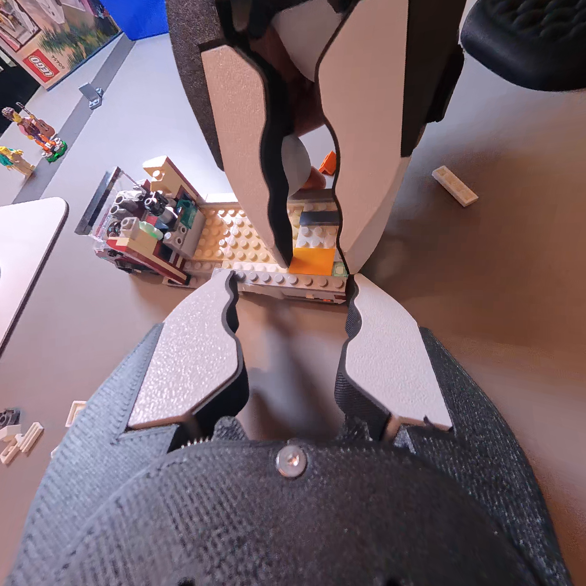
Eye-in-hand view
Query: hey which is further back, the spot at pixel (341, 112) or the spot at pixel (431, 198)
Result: The spot at pixel (431, 198)
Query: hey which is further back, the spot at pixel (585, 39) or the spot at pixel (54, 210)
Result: The spot at pixel (54, 210)
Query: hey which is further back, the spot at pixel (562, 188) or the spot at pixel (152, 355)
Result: The spot at pixel (562, 188)
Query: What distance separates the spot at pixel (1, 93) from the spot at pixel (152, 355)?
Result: ~2472 millimetres
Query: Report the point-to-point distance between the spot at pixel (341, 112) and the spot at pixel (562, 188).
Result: ~149 millimetres
